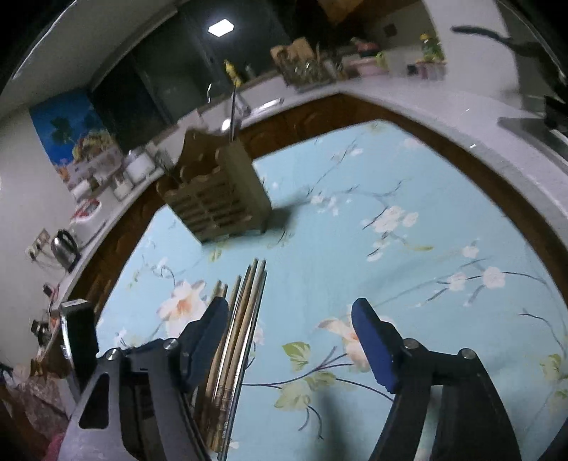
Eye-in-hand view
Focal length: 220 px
- Pixel x=146, y=254 and pixel x=102, y=223: distance?
A: 238.3 cm
B: 154.4 cm
C: 367.8 cm
D: 100.0 cm
- D
- Is pixel x=269, y=335 at a shallower depth than pixel x=153, y=181?
A: No
B: Yes
- B
- I want the one farther from the camera, pixel x=102, y=223 or pixel x=146, y=254.
A: pixel x=102, y=223
B: pixel x=146, y=254
- A
- Is the distance from the camera to pixel x=277, y=169 greater than the distance to pixel x=305, y=126?
A: No
B: Yes
- A
